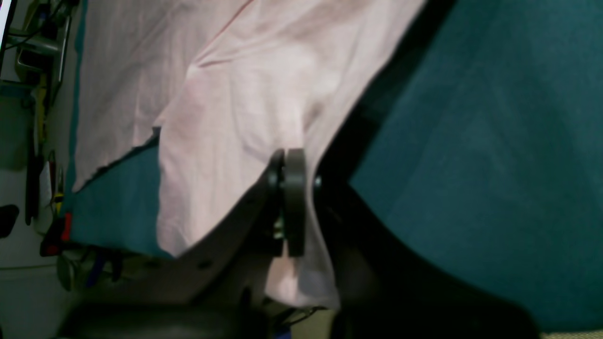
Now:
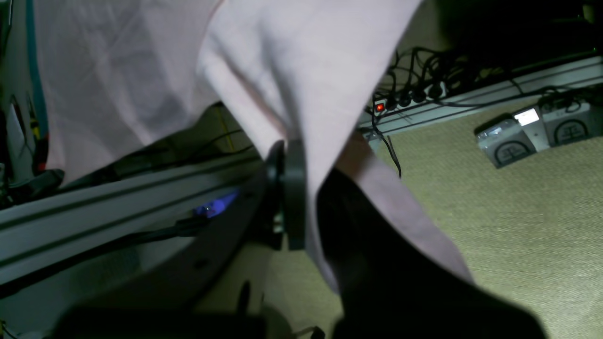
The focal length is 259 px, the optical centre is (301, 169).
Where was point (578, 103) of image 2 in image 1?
out of view
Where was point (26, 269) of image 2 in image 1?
out of view
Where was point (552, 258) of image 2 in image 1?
out of view
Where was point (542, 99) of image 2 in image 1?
out of view
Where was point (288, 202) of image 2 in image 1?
on the gripper
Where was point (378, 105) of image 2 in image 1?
hidden
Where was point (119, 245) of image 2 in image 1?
out of view
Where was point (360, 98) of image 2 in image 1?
moved
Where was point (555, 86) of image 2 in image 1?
out of view
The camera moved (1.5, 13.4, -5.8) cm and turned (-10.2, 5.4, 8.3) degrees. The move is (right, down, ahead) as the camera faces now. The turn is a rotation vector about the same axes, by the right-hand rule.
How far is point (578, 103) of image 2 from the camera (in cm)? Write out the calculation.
Same point in image 1: out of view, so can't triangulate
Depth by eye: about 57.8 cm
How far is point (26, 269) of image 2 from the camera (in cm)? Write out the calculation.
Same point in image 1: out of view, so can't triangulate
Depth by eye: about 22.0 cm
